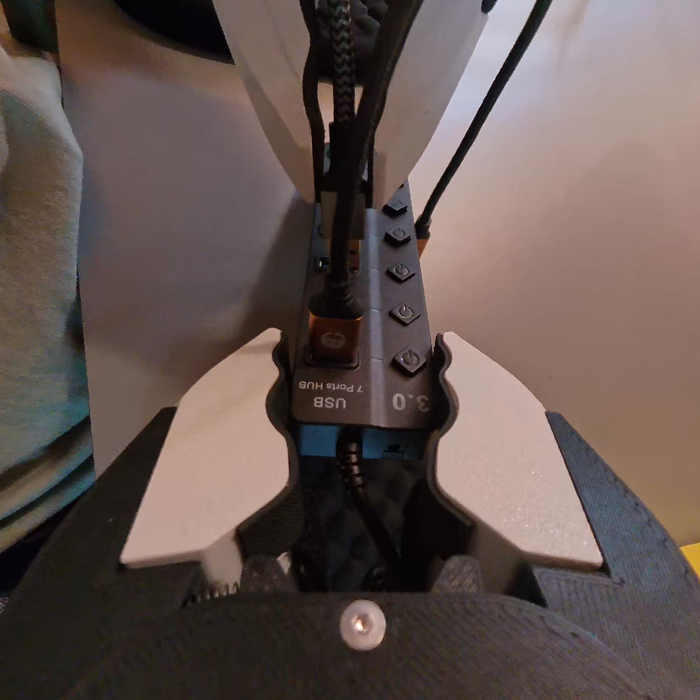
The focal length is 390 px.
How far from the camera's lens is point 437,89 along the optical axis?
4.16 inches

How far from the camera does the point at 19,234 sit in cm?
16.0

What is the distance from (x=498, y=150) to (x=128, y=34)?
229 mm

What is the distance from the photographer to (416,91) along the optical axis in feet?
0.347

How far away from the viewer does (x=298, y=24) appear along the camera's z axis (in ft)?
0.332

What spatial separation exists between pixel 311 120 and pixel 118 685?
12.7cm

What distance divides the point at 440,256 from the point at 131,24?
206mm

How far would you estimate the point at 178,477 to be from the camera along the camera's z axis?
7.5cm

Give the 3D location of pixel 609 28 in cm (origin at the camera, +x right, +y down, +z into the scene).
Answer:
(22.2, -27.4, 32.8)

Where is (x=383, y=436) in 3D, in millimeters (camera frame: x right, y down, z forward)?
(10, 25, 111)

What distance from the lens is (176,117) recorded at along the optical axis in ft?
0.682

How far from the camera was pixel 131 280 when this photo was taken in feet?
0.623

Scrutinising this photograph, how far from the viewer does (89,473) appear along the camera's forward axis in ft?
0.765

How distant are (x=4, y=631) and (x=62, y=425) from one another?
186 mm

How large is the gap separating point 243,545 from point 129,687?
0.023 meters

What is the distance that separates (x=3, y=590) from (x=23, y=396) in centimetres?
26.0

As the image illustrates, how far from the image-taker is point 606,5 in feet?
1.087

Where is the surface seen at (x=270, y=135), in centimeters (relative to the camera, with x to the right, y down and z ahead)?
(-2.4, -6.5, 12.0)
